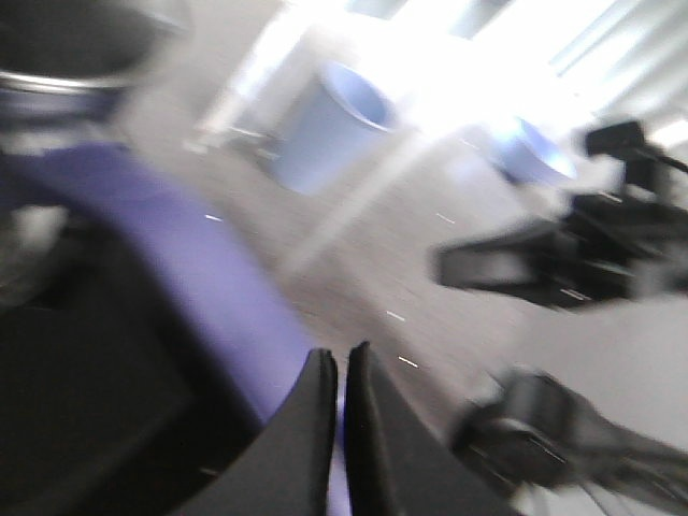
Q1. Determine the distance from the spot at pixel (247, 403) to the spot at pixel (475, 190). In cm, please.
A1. 72.5 cm

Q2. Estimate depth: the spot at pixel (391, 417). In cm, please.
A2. 7.9 cm

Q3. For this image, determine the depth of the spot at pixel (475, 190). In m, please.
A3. 0.821 m

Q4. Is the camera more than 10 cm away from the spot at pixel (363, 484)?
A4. nope

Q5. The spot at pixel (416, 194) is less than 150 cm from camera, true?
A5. yep

